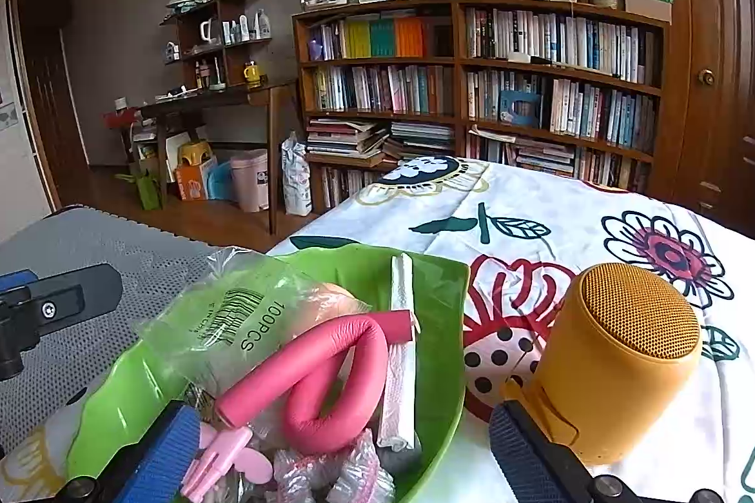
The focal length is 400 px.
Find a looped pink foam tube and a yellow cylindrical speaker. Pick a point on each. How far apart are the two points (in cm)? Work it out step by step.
Looped pink foam tube: pixel (306, 364), depth: about 15.7 cm
Yellow cylindrical speaker: pixel (625, 340), depth: about 11.9 cm
Offset across the image: about 11.9 cm
Depth offset = 15.7 - 11.9 = 3.8 cm
Distance = sqrt(offset across the image^2 + depth offset^2) = sqrt(11.9^2 + 3.8^2) = 12.5 cm
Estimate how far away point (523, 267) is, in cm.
29.5
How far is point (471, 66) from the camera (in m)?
1.336
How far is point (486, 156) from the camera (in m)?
1.502
